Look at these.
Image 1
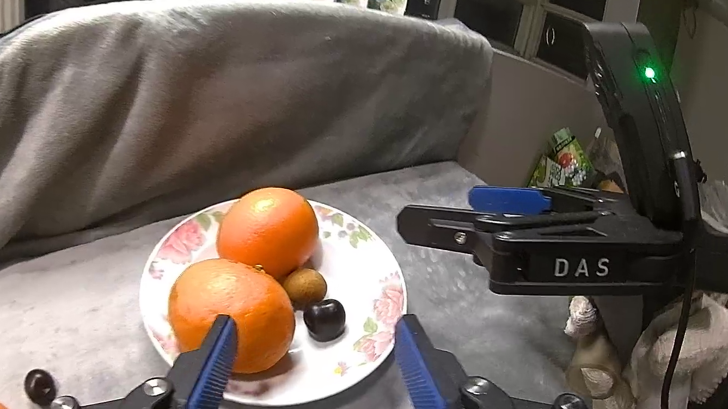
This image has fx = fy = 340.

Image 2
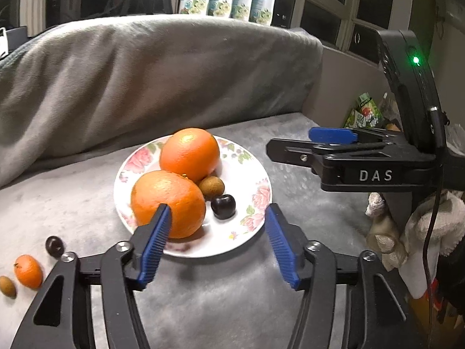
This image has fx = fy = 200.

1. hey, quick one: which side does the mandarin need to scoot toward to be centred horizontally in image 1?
Right
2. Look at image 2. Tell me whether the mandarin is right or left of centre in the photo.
Left
